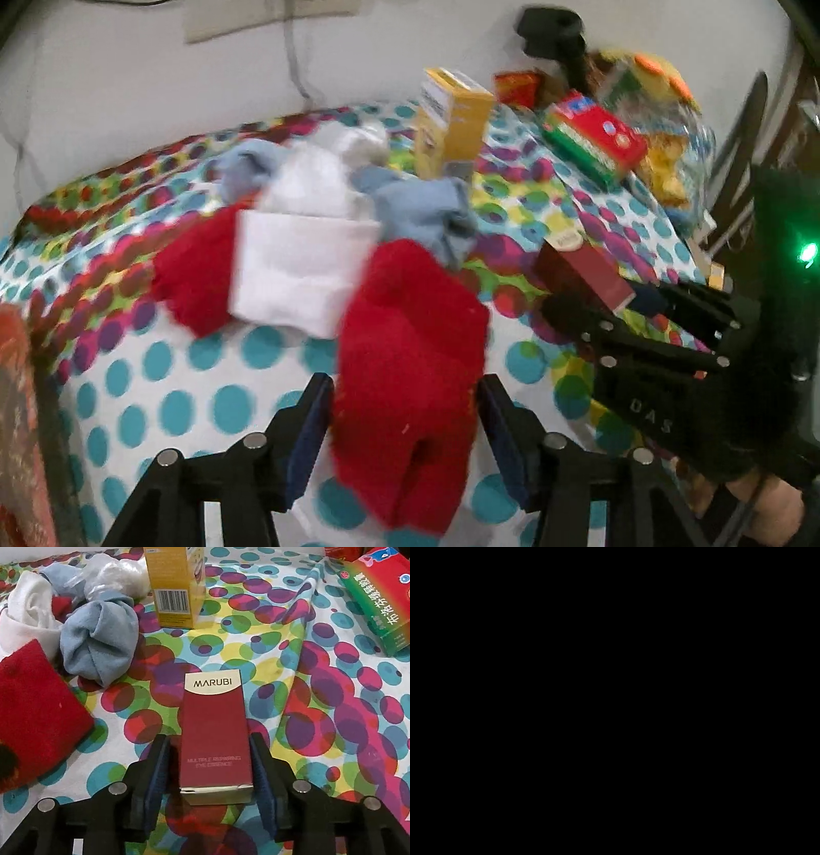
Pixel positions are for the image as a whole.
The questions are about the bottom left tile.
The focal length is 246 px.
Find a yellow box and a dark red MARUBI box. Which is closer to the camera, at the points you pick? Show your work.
Yellow box: at (175, 568), depth ≈ 15.2 cm
Dark red MARUBI box: at (215, 731), depth ≈ 10.2 cm
Comparison: 10.2 < 15.2
Answer: dark red MARUBI box
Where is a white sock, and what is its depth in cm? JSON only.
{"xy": [27, 615], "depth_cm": 12.6}
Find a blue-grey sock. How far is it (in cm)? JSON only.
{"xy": [99, 639], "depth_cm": 13.3}
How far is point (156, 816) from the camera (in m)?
0.079
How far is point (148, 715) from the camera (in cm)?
14.5
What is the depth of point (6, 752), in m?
0.092
